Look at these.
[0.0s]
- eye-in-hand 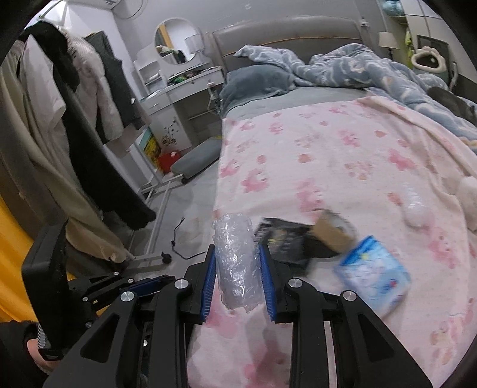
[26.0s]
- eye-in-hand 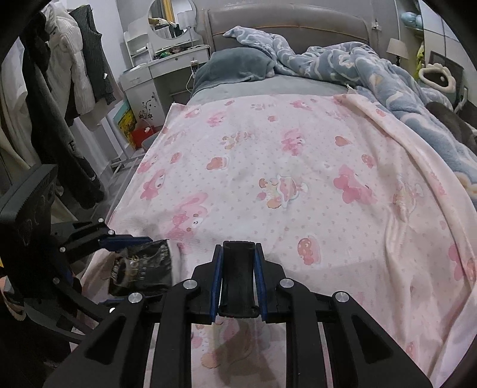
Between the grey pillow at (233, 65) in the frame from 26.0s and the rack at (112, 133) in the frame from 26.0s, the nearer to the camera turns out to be the grey pillow.
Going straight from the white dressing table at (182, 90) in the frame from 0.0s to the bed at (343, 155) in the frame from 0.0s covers 141 centimeters.
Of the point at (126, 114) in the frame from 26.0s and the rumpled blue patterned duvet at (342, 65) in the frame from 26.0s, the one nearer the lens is the rumpled blue patterned duvet at (342, 65) in the frame from 26.0s.
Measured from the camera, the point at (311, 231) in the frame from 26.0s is 16 centimeters away.
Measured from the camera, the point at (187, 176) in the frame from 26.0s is 25 centimeters away.
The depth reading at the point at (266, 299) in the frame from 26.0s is 7 centimeters.
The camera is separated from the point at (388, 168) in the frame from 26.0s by 16 centimeters.
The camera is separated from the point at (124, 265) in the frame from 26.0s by 14 centimeters.
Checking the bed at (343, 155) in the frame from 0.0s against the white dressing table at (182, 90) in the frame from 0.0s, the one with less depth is the bed.
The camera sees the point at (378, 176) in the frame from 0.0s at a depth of 22 centimeters.
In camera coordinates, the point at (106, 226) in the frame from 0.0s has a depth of 51 centimeters.
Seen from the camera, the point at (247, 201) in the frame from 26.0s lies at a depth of 20 centimeters.
